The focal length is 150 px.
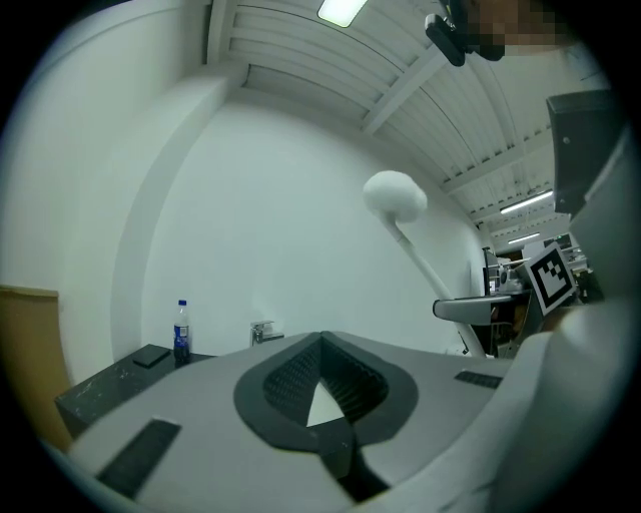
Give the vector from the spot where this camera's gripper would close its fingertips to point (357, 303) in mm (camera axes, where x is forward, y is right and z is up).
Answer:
(840, 221, -250)

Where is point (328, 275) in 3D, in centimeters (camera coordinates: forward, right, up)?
(90.4, 3.6, -11.1)

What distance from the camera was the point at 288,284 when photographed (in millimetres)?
793

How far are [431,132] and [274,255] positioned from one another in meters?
2.78

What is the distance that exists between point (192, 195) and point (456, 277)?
294.3 centimetres

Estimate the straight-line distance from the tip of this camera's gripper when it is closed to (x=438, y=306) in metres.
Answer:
0.16

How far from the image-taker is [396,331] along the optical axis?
3.468ft

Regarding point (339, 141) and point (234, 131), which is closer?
point (234, 131)

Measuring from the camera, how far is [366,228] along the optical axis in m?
1.12

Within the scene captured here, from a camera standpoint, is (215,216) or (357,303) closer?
(215,216)

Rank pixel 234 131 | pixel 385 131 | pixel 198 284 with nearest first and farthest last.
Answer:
1. pixel 198 284
2. pixel 234 131
3. pixel 385 131

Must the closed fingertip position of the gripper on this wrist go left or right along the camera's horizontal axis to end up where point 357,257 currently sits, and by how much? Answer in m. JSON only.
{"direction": "right", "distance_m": 0.234}

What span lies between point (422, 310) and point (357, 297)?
0.82 meters

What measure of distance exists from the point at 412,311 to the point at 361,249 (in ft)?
2.47

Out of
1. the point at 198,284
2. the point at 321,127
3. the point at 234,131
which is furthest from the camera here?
the point at 321,127

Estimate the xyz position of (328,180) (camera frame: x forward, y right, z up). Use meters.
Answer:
(1.070, 0.045, 0.574)

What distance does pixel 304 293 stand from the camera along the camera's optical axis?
82.1cm

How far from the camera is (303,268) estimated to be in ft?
2.78

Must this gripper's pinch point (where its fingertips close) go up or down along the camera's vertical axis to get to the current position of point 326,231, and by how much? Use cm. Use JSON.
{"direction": "up", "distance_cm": 21.3}

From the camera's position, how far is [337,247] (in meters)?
0.97

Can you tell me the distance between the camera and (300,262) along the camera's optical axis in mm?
849

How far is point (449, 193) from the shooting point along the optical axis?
2389 mm

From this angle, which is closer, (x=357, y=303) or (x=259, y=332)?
(x=259, y=332)

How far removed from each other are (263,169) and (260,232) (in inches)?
17.43

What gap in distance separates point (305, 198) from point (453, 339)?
2.43 meters

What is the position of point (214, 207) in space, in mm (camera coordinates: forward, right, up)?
(693, -575, 263)

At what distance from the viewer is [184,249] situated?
59.2cm
